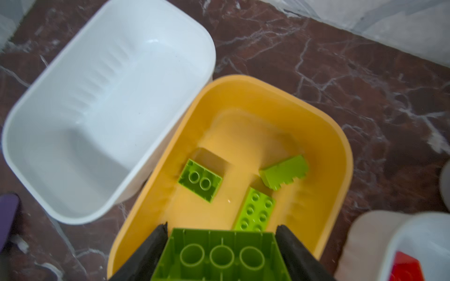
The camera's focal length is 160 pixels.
Q: Which way, and how far, should the hand shift sideways to be centered on the yellow container at (335, 136)?
Options: left: 11.4 centimetres | right: 11.4 centimetres
A: right: 11.4 centimetres
Q: How far forward is the yellow container at (335, 136), measured from the fingertips along where the gripper points?
Options: 7.5 centimetres | 3.6 centimetres | 1.7 centimetres | 0.8 centimetres
A: 7.5 centimetres
Q: Should the gripper go up or down in the onboard camera view so it's aimed squarely at the yellow container at (335, 136)?
Options: down | up
A: up
